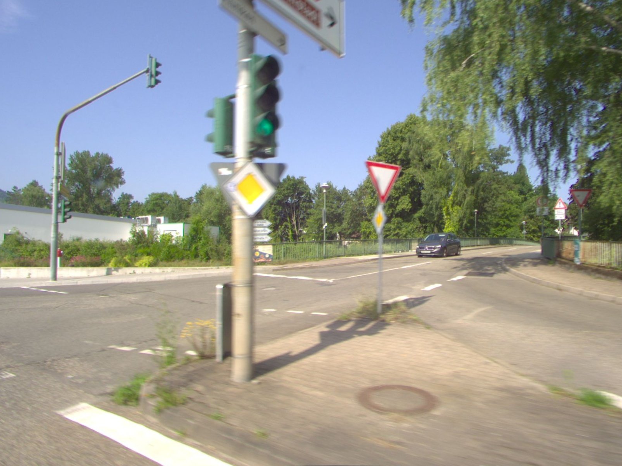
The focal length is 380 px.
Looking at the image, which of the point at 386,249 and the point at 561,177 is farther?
the point at 386,249

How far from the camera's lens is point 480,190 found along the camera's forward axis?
42.3 m

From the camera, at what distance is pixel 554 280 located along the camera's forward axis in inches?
447

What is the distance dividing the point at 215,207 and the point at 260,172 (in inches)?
2800

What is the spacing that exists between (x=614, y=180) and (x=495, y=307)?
6695 millimetres

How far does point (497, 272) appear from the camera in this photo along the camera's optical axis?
50.4ft

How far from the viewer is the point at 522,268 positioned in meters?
14.9

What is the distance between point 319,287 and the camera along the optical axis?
11.6 m

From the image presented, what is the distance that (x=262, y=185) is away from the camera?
398 cm

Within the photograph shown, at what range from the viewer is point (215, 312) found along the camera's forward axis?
8.41 metres

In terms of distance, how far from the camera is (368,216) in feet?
180

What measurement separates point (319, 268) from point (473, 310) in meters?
11.1

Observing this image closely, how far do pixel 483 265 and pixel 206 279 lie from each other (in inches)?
497

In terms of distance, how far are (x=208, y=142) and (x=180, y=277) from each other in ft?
40.3

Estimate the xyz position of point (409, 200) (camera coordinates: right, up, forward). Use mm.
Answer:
(11826, 3766, 45088)

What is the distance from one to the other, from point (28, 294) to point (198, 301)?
19.7 feet

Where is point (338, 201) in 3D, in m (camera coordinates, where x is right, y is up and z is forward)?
(4.41, 4.75, 59.91)

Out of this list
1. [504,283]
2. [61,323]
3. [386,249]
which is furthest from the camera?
[386,249]

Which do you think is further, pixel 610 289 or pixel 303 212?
pixel 303 212

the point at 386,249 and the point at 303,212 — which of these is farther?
the point at 303,212

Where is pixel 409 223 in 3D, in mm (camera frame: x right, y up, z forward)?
(12107, 1081, 46186)

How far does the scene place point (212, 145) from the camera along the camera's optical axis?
3.92m

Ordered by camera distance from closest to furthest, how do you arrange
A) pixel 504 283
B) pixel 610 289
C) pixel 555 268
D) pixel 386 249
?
pixel 610 289 < pixel 504 283 < pixel 555 268 < pixel 386 249
